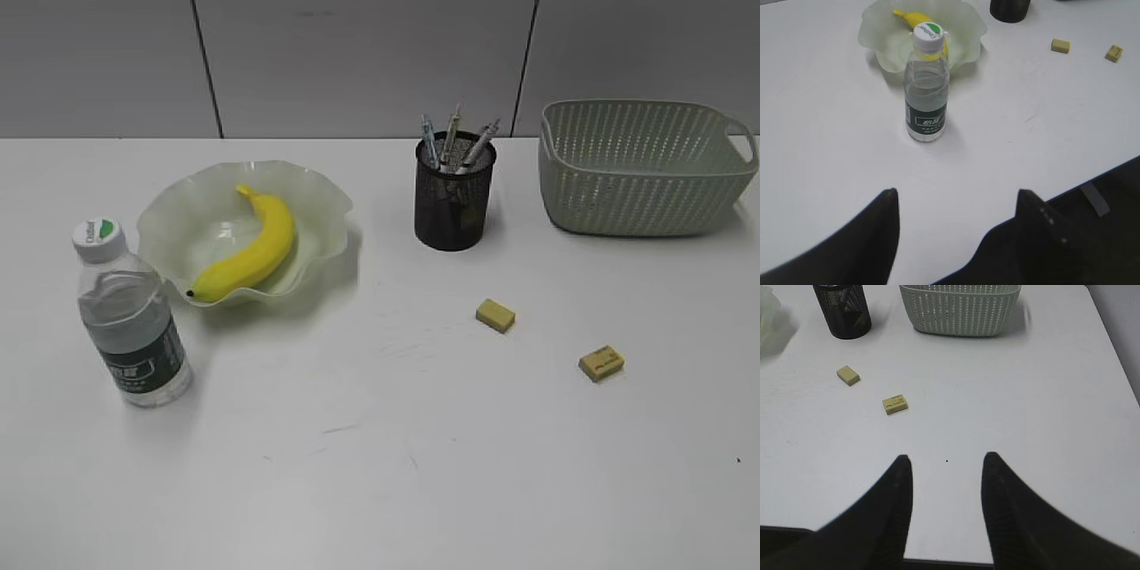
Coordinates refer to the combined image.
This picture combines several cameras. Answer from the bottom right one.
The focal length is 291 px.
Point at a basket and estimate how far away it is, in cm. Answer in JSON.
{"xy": [960, 308], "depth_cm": 47.3}
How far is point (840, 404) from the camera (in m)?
0.433
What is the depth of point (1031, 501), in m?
0.084
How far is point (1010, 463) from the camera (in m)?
0.371
